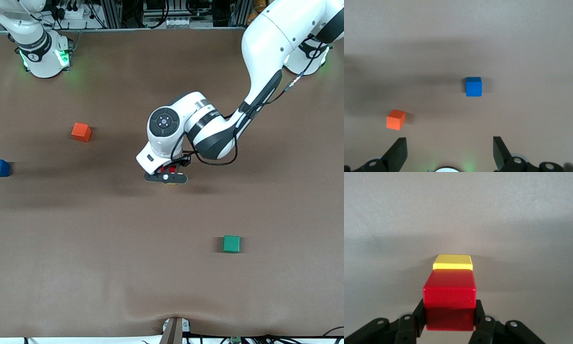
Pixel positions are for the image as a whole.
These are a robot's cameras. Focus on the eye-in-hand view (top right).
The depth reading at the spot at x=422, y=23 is 44.2 centimeters.
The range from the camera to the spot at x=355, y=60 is 50.4 centimeters.
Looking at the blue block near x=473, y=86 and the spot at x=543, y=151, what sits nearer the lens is the blue block near x=473, y=86.
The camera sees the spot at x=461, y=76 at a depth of 49.7 centimeters.
